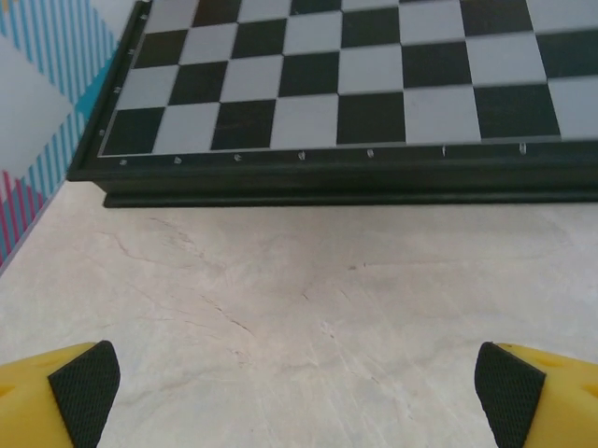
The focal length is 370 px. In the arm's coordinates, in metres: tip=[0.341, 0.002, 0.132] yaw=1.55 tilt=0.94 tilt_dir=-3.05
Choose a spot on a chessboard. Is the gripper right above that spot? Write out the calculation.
Chessboard: at (336, 84)
Spot straight below the gripper: (330, 390)
Error right in the picture ≈ 0.016 m
Error up in the picture ≈ 0.176 m
Picture right, in the arm's axes = (cos(yaw), sin(yaw)) = (cos(1.55), sin(1.55)) = (0.021, 1.000)
Picture up, in the arm's axes = (-sin(yaw), cos(yaw)) = (-1.000, 0.021)
Move = error right · picture right + error up · picture up = 0.016 · (0.021, 1.000) + 0.176 · (-1.000, 0.021) = (-0.176, 0.020) m
New position = tip + move = (0.341, 0.002) + (-0.176, 0.020) = (0.165, 0.022) m
Distance to move = √((-0.176)² + 0.020²) = 0.177 m
Lined up (within 0.02 m)? 0.177 ≥ 0.02, so no
